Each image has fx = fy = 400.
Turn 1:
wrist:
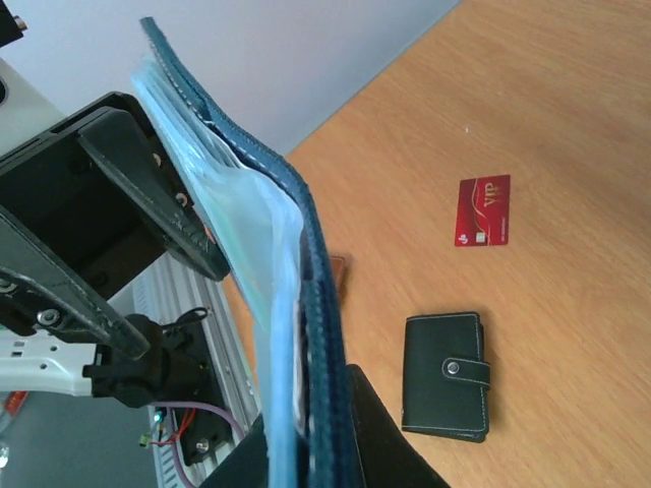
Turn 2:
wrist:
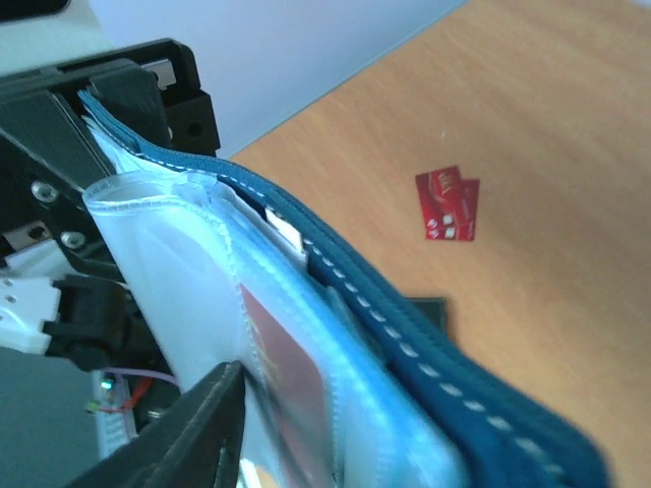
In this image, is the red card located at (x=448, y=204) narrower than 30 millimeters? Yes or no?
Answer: No
